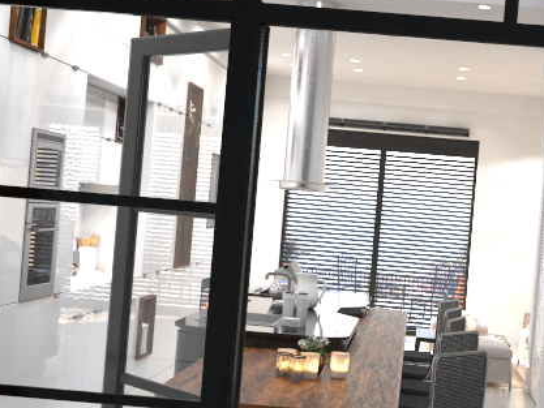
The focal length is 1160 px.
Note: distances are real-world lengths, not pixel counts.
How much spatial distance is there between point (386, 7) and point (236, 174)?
1.90 ft

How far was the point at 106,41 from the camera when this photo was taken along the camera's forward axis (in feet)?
10.0

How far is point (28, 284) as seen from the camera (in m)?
3.08

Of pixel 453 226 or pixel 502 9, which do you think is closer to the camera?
pixel 502 9

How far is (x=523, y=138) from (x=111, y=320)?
12805 mm

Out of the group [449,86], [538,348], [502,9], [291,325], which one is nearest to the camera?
[502,9]

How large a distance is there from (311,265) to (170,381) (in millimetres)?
12959

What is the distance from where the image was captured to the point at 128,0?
9.98 ft

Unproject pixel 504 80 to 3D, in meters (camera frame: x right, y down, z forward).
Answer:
(2.80, -1.50, 13.76)

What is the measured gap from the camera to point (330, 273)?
627 inches

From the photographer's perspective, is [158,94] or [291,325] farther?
[291,325]

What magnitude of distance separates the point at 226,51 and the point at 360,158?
1275 centimetres

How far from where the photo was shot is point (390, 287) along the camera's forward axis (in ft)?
51.9

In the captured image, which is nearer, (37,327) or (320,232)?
(37,327)

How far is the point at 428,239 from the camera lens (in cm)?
1576

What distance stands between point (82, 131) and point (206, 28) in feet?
1.37

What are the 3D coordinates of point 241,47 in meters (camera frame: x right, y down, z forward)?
(-0.07, -0.40, 3.01)

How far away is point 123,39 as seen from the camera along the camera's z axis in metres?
3.06

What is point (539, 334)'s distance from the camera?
10528 mm

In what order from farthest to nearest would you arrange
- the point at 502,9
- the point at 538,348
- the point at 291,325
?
the point at 538,348 > the point at 291,325 > the point at 502,9

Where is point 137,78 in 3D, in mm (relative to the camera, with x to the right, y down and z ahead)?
(-342, -323, 3050)

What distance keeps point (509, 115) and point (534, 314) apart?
4.91m

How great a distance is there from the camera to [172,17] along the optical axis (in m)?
3.03
